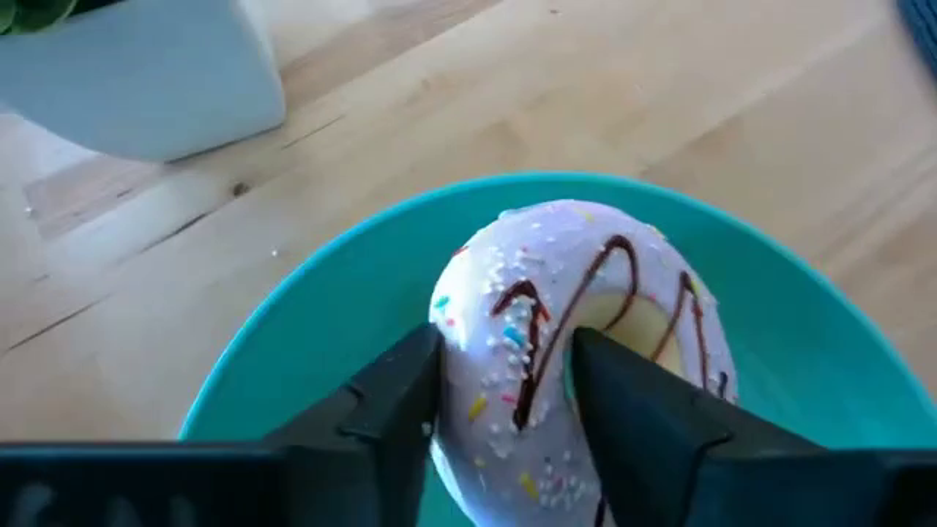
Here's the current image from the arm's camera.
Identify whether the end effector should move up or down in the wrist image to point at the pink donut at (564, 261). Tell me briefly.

Shift up, then it points at the pink donut at (564, 261).

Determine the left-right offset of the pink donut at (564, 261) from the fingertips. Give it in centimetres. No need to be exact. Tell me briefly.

That's 1 centimetre right.

